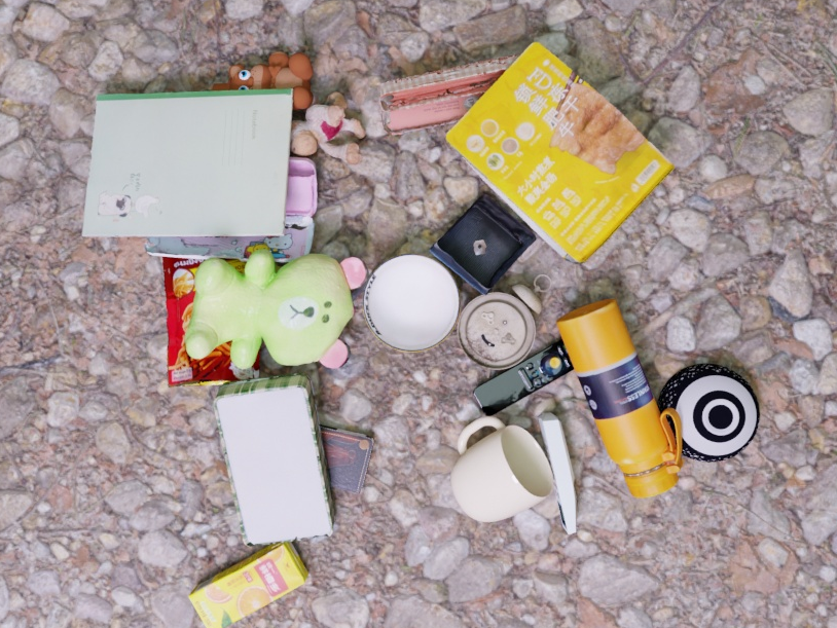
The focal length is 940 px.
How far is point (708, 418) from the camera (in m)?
1.098
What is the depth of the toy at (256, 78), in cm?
116.2
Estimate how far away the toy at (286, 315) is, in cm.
110.3
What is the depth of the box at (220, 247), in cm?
115.9
